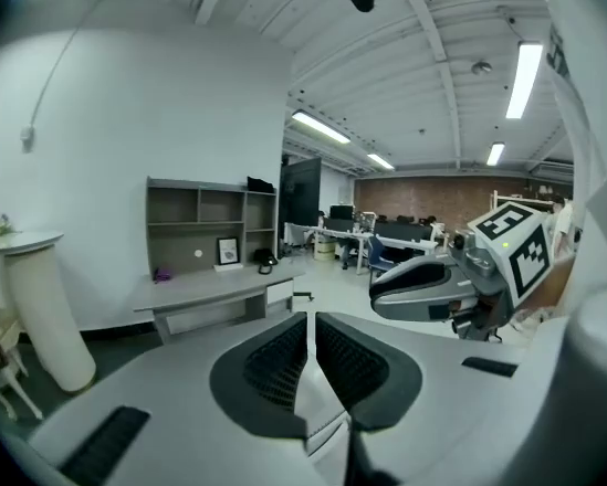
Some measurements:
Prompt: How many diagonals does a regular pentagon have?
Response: A regular pentagon has five diagonals.

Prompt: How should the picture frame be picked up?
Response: Gently, by its side edges.

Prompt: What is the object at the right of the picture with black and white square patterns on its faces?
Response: It is a white box-shaped block with black marker patterns, attached to another gripper.

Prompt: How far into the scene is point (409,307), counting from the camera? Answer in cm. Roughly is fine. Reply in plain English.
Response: Point (409,307) lies at roughly 13 centimeters from the camera.

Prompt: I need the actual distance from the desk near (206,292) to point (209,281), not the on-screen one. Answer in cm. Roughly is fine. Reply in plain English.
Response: The distance from the desk near (206,292) to point (209,281) is 15 centimeters.

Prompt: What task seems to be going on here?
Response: The grippers seem to be facing a desk with a few items on it, but the exact task isn't clear.

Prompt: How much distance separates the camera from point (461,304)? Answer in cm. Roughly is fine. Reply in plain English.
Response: Point (461,304) sits 11 centimeters from the camera.

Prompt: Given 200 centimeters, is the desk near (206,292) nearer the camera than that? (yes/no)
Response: Yes

